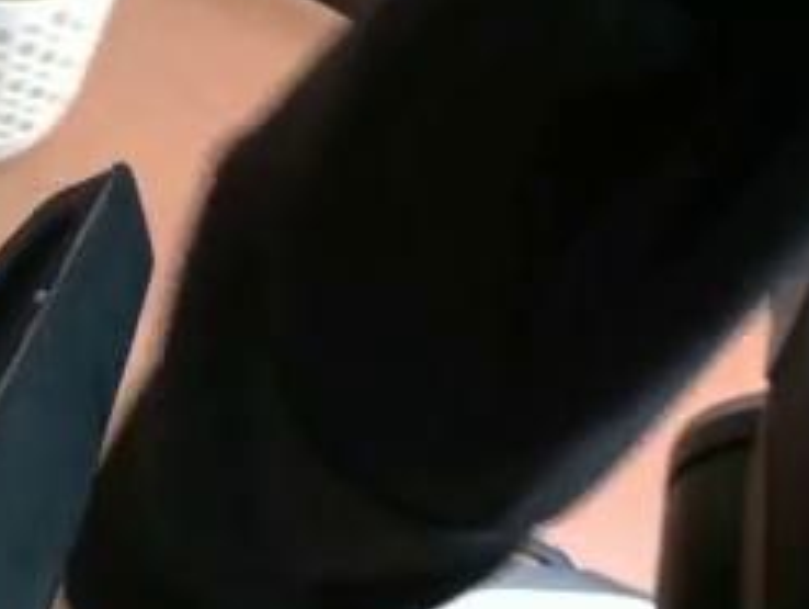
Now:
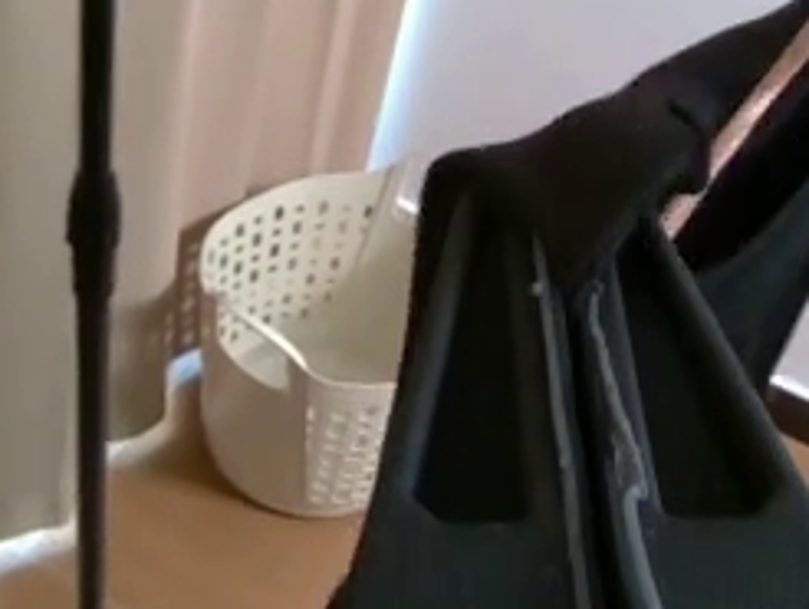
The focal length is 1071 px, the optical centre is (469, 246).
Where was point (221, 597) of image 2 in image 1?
out of view
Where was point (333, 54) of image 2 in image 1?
out of view
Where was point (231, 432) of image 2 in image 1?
out of view
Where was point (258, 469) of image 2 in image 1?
out of view
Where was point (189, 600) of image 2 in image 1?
out of view
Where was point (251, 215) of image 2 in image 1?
out of view
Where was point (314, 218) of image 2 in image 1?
out of view
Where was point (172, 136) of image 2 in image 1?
out of view
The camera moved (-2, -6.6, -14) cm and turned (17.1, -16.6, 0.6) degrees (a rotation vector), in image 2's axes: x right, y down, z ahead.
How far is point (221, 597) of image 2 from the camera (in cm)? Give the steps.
Same point in image 1: out of view, so can't triangulate
Estimated depth ≈ 132.6 cm
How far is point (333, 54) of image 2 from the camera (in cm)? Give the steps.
Same point in image 1: out of view, so can't triangulate
Estimated depth ≈ 145.6 cm
